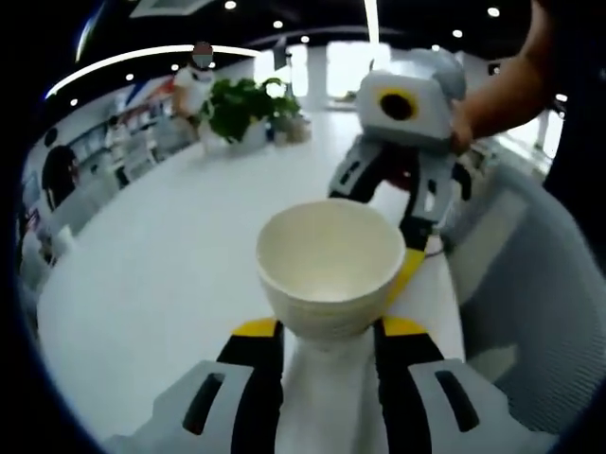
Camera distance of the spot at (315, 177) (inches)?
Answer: 18.4in.
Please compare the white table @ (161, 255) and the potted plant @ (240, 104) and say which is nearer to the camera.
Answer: The white table.
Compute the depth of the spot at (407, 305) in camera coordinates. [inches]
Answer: 8.2in.
